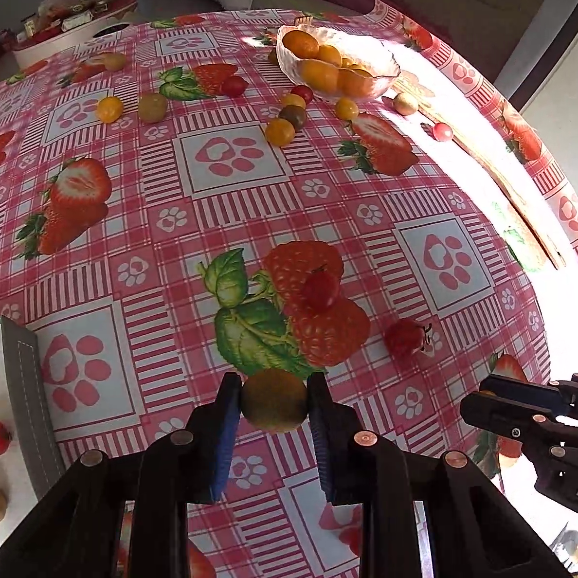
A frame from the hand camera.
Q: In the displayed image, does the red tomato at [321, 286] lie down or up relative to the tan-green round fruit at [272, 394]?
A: Up
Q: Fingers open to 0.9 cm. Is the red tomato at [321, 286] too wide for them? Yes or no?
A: Yes
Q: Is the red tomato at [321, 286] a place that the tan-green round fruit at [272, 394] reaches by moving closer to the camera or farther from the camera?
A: Farther
